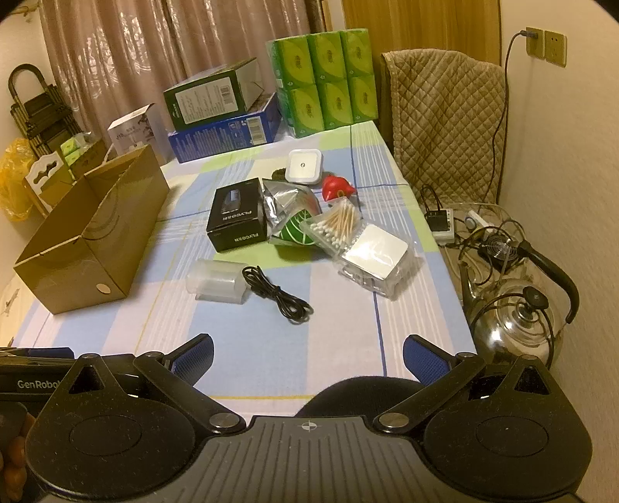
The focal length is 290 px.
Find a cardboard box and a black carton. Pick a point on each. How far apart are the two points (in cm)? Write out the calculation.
Cardboard box: at (82, 257), depth: about 31.6 cm
Black carton: at (237, 222), depth: about 39.5 cm
Gap in the image plane: about 22.4 cm
Depth gap = 39.5 - 31.6 = 7.9 cm
Total distance = sqrt(gap in the image plane^2 + depth gap^2) = sqrt(22.4^2 + 7.9^2) = 23.8 cm
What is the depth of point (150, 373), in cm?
7.1
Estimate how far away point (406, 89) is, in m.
0.672
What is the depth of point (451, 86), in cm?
64.9
